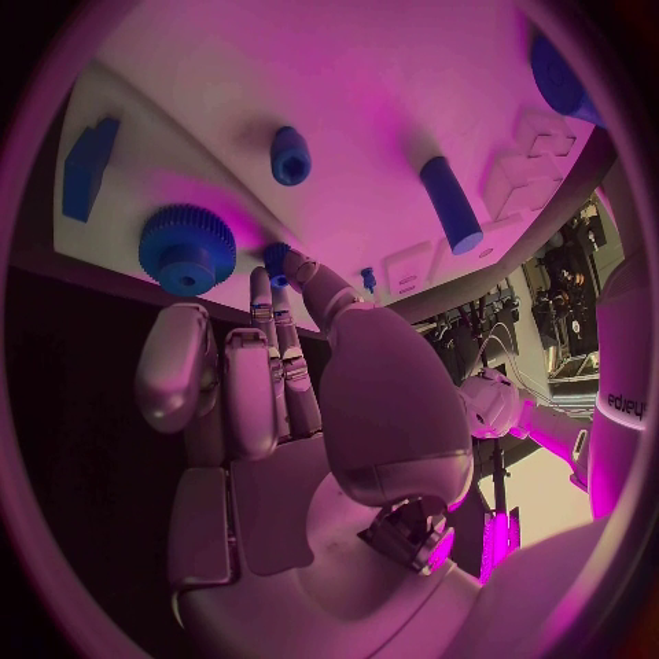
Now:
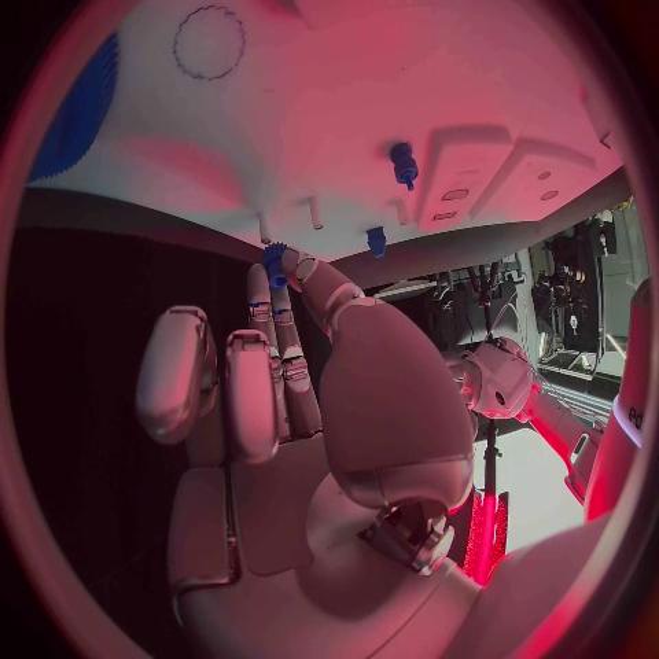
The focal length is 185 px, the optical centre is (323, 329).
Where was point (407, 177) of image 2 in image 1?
[368, 285]
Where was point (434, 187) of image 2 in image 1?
[391, 279]
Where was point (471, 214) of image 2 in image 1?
[429, 281]
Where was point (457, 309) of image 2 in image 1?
[459, 345]
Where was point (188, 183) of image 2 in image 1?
[248, 297]
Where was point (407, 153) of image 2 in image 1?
[367, 271]
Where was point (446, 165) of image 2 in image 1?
[393, 269]
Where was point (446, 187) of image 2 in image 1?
[399, 277]
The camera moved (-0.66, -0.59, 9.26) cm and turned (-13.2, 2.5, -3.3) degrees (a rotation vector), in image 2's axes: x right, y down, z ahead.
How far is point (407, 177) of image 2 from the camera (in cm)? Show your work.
Same point in image 1: (368, 285)
Lens distortion: too large to triangulate
Estimated depth ≈ 9.0 cm
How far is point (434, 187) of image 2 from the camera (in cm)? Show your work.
Same point in image 1: (391, 279)
Lens distortion: too large to triangulate
Estimated depth ≈ 11.0 cm
